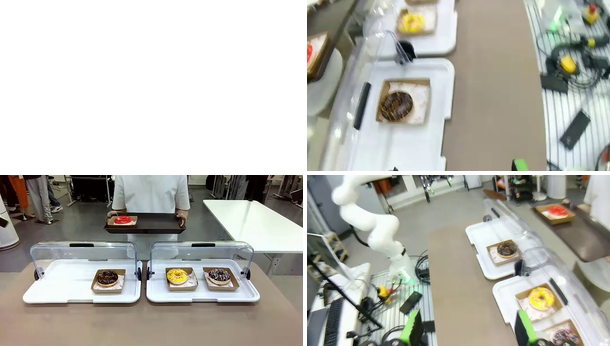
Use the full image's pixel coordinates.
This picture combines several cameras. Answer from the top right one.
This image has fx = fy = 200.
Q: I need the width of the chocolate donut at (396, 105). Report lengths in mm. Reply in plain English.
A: Just about 93mm.
